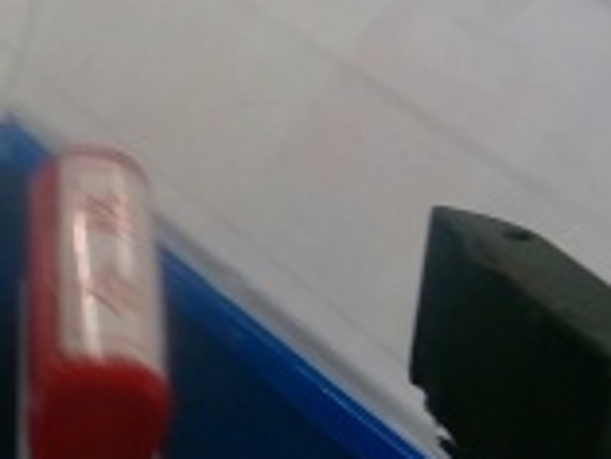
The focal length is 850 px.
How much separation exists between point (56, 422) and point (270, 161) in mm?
103

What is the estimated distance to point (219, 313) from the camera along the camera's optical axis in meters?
0.17

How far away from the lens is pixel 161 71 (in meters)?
0.21

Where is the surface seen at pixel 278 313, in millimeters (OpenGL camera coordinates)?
(-7, -19, -196)

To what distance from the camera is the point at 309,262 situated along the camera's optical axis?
0.21 metres

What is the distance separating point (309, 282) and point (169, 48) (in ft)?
0.21

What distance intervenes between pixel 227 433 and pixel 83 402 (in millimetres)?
43

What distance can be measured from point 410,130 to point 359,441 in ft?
0.21

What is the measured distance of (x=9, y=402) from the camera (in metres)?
0.15

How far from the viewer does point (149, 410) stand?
128 mm

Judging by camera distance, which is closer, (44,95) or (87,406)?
(87,406)

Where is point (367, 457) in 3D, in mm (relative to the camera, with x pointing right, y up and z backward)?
(10, -42, -164)

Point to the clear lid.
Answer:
[445, 122]

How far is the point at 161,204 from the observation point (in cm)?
20.7

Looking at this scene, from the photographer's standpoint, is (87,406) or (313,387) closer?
(87,406)

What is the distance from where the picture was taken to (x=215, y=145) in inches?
8.48

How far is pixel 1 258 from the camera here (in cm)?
17.1

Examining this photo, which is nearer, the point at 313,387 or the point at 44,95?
the point at 313,387
